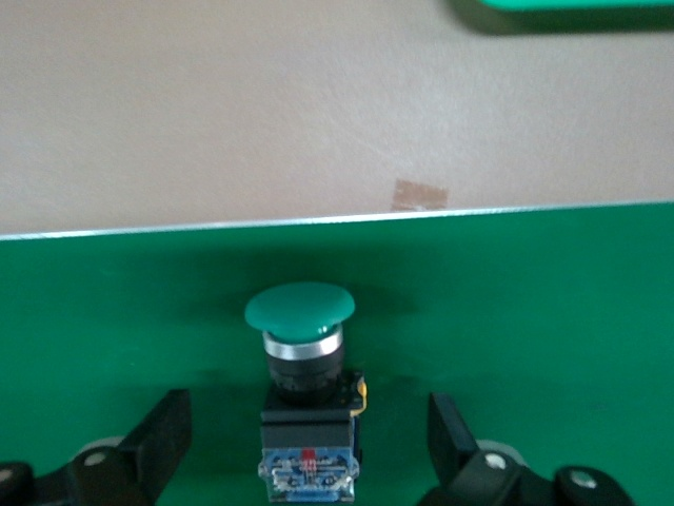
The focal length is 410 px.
Measuring each object's horizontal distance from the right edge of the image, which is farther, the conveyor belt at pixel x=527, y=273 or the green button at pixel x=301, y=312? Return JSON.
=> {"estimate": "the green button"}
If we keep only the pixel columns to the left of the conveyor belt at pixel x=527, y=273's center, is the green button at pixel x=301, y=312's center kept? Return JSON.
=> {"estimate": "yes"}
